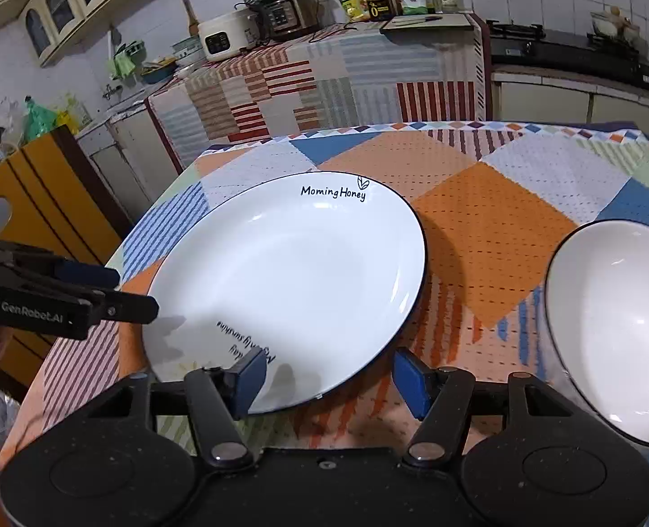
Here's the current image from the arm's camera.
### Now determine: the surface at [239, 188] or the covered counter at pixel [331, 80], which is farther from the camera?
The covered counter at pixel [331, 80]

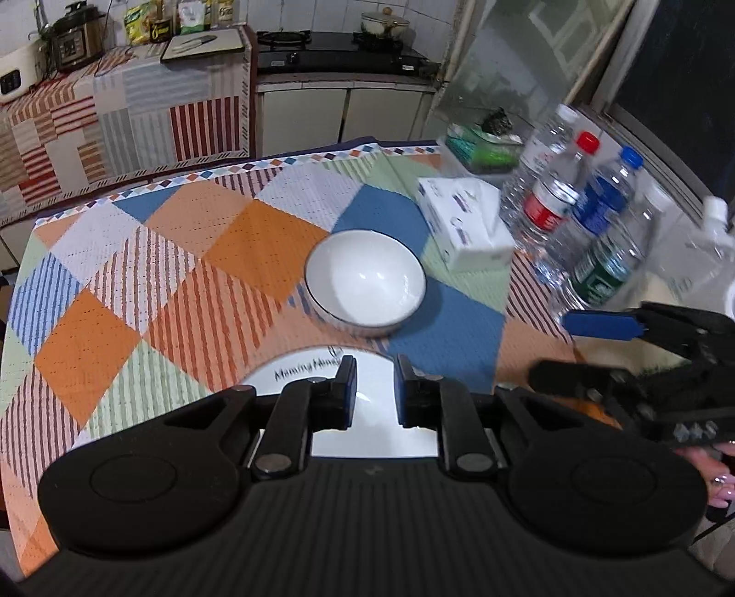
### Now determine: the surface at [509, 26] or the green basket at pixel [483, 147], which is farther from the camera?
The surface at [509, 26]

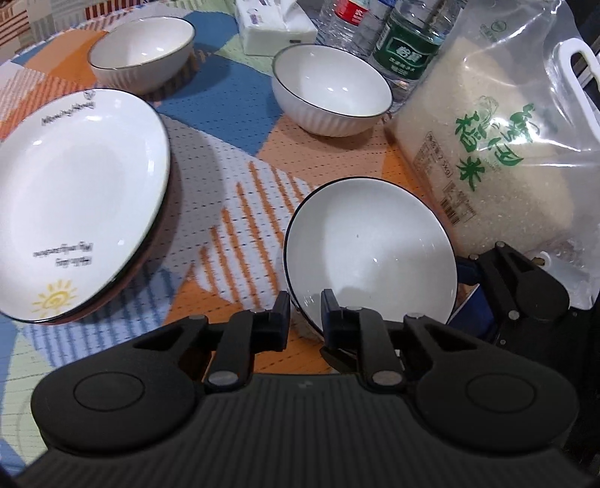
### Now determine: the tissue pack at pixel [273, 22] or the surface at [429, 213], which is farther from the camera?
The tissue pack at pixel [273, 22]

